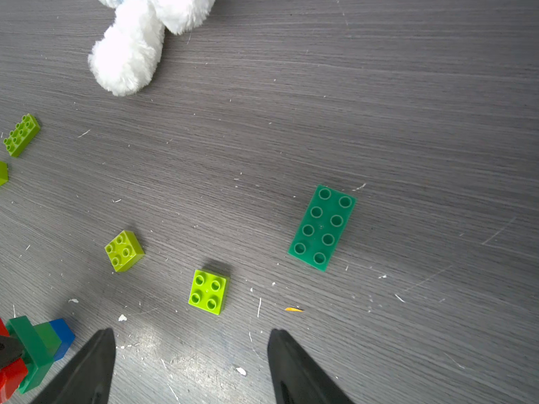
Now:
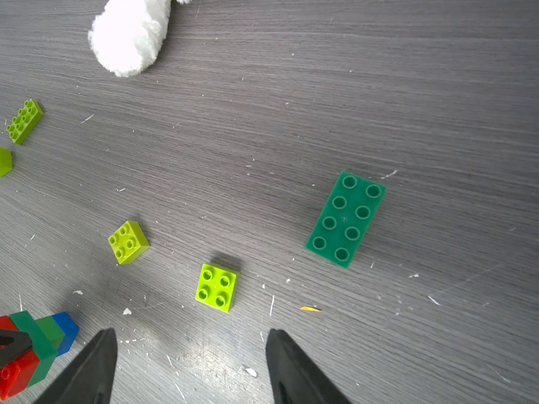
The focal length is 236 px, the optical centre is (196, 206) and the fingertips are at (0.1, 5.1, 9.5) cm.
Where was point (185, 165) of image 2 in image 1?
[178, 178]
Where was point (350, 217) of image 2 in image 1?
[326, 225]
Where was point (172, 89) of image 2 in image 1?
[165, 107]
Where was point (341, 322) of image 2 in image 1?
[321, 321]
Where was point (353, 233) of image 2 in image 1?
[328, 239]
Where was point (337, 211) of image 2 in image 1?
[314, 219]
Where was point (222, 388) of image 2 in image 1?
[214, 388]
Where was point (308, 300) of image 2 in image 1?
[292, 301]
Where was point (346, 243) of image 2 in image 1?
[323, 248]
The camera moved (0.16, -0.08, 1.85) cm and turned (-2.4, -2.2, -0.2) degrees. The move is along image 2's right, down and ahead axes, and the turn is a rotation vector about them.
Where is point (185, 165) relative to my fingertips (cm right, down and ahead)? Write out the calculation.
Same point in image 1: (178, 178)
Lens distortion: small
With the camera's turn undone = (178, 178) rotated by (2.4, 2.2, 0.2) degrees = (187, 168)
Parallax in y = 168 - 165 = 3 px, too small to triangulate
Depth by eye ≈ 26.2 cm
Right of the camera ≈ -1.2 cm
Down from the camera ≈ -4.3 cm
From the fingertips = (right, down, depth) - fingertips = (-1.2, -4.3, 26.2) - (0.1, 5.1, 9.5) = (-1.3, -9.4, 16.7) cm
Between the fingers? no
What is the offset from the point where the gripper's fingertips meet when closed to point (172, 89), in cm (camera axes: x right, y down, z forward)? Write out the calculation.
Same point in image 1: (165, 107)
Lens distortion: small
With the camera's turn undone = (165, 107) rotated by (2.4, 2.2, 0.2) degrees = (174, 96)
Parallax in y = 96 - 89 = 7 px, too small to triangulate
Depth by eye ≈ 28.4 cm
Right of the camera ≈ -2.9 cm
Down from the camera ≈ -13.2 cm
From the fingertips = (right, down, depth) - fingertips = (-2.9, -13.2, 28.4) - (0.1, 5.1, 9.5) = (-3.0, -18.3, 18.9) cm
Between the fingers? no
